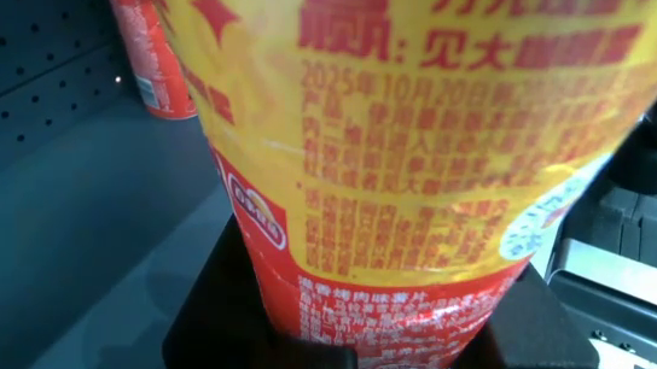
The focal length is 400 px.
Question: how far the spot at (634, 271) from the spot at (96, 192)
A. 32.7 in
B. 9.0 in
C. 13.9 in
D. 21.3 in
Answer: D

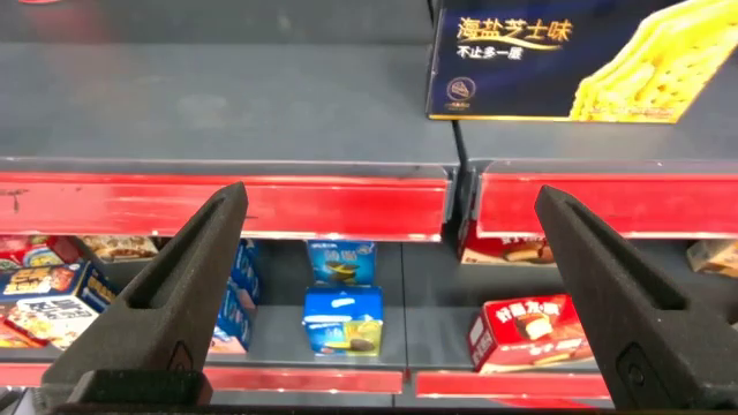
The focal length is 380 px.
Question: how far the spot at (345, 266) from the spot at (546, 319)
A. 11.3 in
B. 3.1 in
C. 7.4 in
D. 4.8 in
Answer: A

